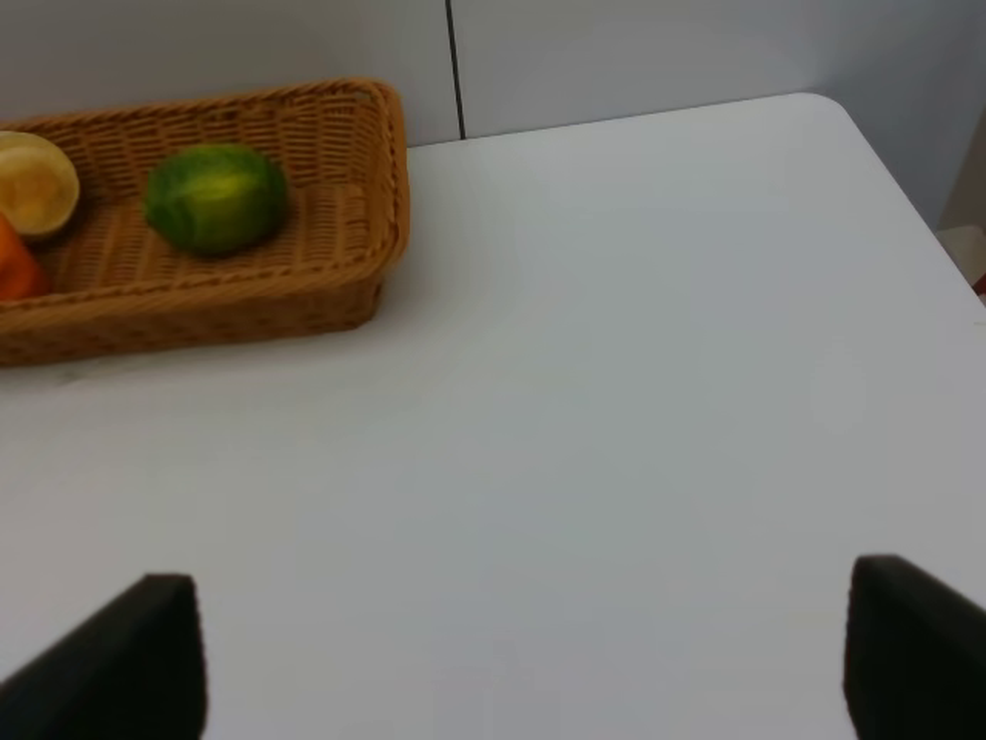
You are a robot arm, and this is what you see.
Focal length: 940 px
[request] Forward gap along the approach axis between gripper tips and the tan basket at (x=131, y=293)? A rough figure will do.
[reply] 15 in
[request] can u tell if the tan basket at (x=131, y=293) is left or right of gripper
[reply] left
